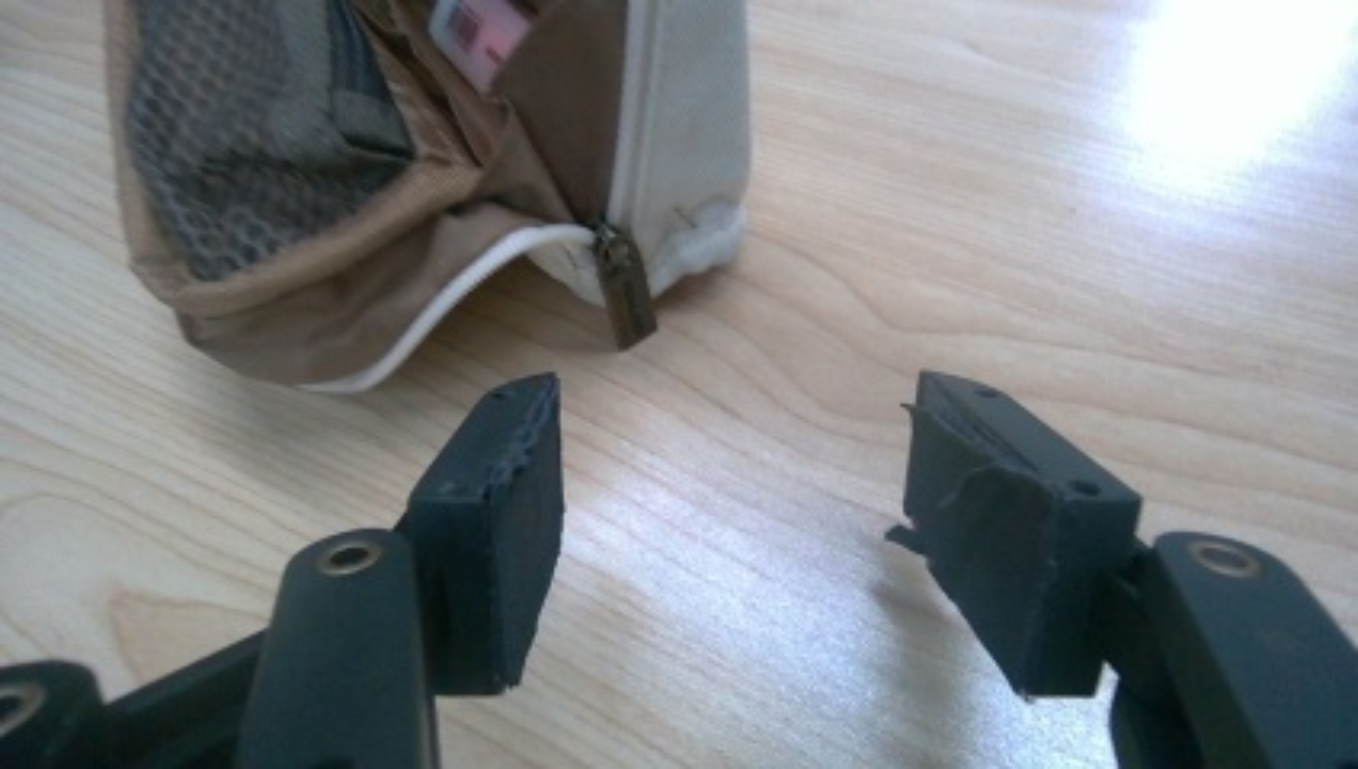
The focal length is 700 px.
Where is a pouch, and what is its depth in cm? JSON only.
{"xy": [341, 184], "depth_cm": 10.9}
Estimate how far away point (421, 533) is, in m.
0.068
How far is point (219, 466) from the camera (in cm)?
14.5
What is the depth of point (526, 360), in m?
0.152
